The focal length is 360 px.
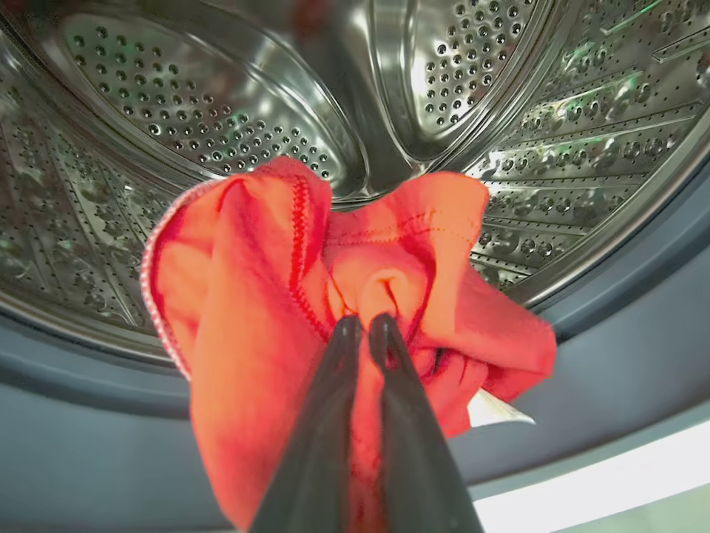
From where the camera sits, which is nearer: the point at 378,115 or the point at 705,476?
the point at 705,476

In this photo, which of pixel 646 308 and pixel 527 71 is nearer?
pixel 646 308

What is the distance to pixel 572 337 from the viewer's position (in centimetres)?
17.8

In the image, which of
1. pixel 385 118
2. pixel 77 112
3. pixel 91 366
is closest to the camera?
pixel 91 366

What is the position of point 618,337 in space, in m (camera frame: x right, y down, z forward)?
(0.122, 0.033, 0.160)

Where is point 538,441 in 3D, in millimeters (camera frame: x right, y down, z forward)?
(87, 83, 167)

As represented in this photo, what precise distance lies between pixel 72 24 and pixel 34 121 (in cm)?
7.8

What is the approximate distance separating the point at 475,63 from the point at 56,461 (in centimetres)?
40.6

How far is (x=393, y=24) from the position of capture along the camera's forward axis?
309 mm

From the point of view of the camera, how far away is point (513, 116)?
0.34 meters

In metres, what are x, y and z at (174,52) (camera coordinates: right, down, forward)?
(-0.148, -0.174, 0.294)

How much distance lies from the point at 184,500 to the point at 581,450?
0.17 metres

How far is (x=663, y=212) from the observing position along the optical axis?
0.15 meters

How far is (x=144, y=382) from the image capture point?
7.17 inches

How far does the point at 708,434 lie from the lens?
0.14 meters

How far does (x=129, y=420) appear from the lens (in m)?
0.17

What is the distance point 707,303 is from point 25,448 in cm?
25.8

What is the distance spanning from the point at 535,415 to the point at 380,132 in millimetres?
303

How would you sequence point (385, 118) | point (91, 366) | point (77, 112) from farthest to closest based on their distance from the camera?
point (385, 118) > point (77, 112) > point (91, 366)

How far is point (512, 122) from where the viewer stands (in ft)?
1.13

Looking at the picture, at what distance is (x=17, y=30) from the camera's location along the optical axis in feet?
0.83

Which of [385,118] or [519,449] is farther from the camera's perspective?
[385,118]
